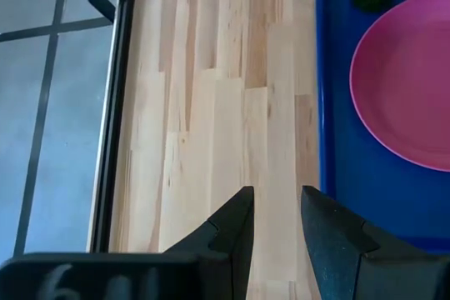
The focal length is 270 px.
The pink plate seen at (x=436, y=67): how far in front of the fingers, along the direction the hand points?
31.2 centimeters.
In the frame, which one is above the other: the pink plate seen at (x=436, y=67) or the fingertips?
The pink plate seen at (x=436, y=67) appears above the fingertips in the frame.
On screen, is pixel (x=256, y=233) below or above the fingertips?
Pixel (x=256, y=233) appears below the fingertips in the photo.
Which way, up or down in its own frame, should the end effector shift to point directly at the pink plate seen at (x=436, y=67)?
Move up.
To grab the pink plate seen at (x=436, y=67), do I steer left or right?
Confirmed: right.
